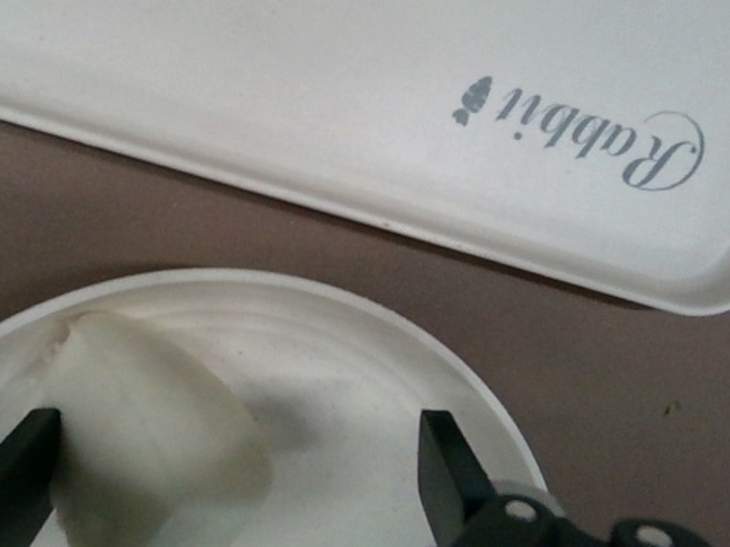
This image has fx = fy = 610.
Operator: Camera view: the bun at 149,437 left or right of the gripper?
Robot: left
